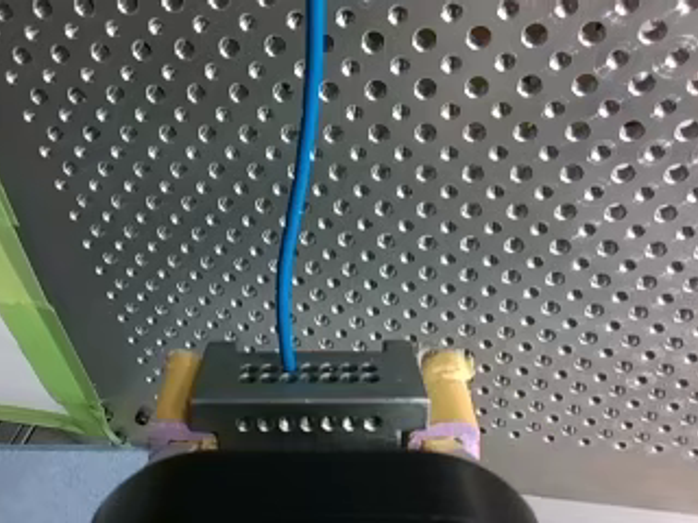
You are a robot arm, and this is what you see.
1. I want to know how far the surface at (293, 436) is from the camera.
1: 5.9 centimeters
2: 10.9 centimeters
2
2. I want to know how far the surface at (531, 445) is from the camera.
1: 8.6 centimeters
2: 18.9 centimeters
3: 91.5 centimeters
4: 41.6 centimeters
4
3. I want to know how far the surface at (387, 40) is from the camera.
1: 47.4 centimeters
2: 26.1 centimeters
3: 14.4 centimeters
2
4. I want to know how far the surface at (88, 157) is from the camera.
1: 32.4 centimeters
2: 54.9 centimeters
1
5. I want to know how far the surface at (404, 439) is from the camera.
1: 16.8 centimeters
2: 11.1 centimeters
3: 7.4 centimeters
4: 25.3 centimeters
2
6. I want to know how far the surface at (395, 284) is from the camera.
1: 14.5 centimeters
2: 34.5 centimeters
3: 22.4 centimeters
2
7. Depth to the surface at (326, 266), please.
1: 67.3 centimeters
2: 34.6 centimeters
2
